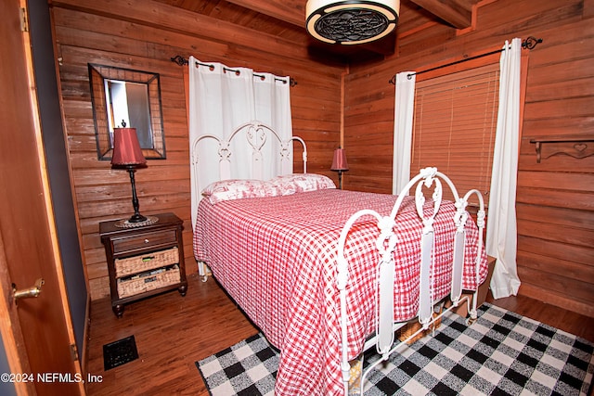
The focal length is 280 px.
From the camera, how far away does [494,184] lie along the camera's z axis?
2420 mm

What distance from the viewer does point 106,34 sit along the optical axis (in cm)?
231

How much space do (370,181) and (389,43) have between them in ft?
5.34

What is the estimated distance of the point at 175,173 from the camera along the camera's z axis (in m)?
2.73

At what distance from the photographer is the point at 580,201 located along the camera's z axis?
2.07 meters

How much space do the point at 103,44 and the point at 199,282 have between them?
227 cm

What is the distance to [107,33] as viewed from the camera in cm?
232

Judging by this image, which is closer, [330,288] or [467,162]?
[330,288]

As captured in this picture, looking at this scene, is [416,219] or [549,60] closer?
[416,219]

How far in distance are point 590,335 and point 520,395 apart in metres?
0.98

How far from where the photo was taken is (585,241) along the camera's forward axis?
210 centimetres

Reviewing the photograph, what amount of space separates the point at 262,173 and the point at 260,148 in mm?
285

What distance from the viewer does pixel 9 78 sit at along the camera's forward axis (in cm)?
90

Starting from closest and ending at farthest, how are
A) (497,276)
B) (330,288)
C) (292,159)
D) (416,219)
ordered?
(330,288) < (416,219) < (497,276) < (292,159)

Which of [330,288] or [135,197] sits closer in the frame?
[330,288]

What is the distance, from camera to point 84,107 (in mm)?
2252

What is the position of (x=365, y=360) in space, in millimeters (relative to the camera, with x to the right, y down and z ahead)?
(426, 1015, 1729)

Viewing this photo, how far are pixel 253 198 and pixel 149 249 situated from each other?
937mm

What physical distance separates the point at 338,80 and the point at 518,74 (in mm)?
2116

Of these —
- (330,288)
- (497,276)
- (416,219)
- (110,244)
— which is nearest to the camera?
(330,288)

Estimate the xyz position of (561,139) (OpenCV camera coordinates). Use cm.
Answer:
(197, -43, 206)

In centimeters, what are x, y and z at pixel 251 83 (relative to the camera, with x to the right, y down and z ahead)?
(-50, -123, 299)

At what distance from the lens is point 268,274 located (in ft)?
4.83
